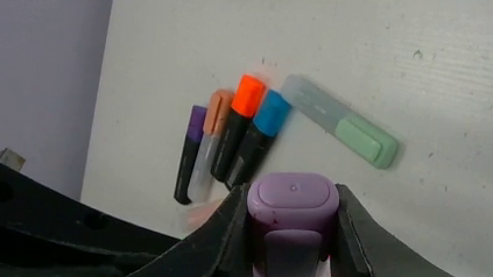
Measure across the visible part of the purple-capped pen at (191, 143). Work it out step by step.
True span ≈ 10.3 cm
Edges: (181, 202), (198, 106)
Span in pixels = √((198 - 181)² + (202 - 106)²) = 97 px
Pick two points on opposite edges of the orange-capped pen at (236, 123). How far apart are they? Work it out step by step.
True span ≈ 10.3 cm
Edges: (214, 176), (256, 78)
Span in pixels = √((256 - 214)² + (176 - 78)²) = 107 px
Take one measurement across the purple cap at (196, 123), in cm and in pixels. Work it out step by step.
True span ≈ 3.4 cm
Edges: (193, 139), (200, 106)
Span in pixels = √((200 - 193)² + (139 - 106)²) = 34 px
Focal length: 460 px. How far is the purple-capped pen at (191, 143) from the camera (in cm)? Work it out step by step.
Depth = focal length × true span / span in pixels = 460 × 10.3 / 97 = 48.8 cm
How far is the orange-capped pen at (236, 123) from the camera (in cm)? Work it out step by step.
Depth = focal length × true span / span in pixels = 460 × 10.3 / 107 = 44.3 cm
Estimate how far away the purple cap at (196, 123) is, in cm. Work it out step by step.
Depth = focal length × true span / span in pixels = 460 × 3.4 / 34 = 46.0 cm
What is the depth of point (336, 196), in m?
0.118
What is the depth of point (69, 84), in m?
0.689
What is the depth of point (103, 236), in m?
0.164
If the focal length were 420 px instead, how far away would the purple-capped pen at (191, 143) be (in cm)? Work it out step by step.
Depth = focal length × true span / span in pixels = 420 × 10.3 / 97 = 44.6 cm
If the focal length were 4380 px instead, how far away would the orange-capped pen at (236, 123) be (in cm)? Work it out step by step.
Depth = focal length × true span / span in pixels = 4380 × 10.3 / 107 = 421.6 cm
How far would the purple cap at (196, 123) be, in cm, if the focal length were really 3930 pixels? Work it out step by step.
Depth = focal length × true span / span in pixels = 3930 × 3.4 / 34 = 393.0 cm
